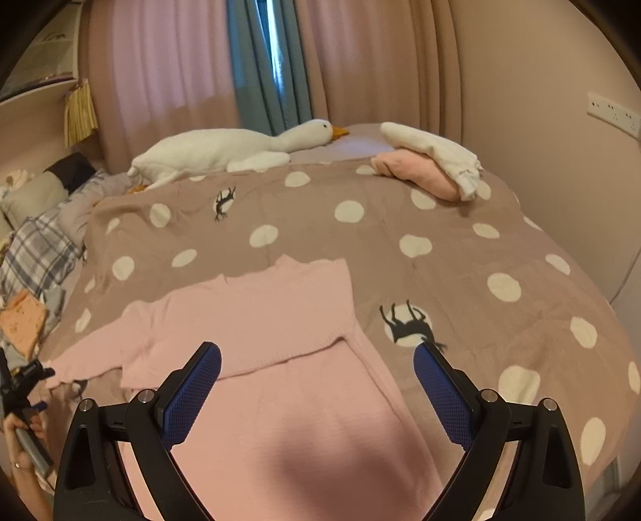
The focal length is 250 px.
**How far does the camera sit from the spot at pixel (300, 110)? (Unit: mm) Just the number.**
1083

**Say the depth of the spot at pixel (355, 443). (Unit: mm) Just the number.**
209

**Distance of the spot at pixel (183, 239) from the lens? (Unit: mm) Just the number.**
568

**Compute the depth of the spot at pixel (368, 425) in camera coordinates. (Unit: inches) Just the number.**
8.7

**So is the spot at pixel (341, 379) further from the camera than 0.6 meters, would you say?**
nope

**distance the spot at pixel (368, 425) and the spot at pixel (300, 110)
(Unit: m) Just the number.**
1.345

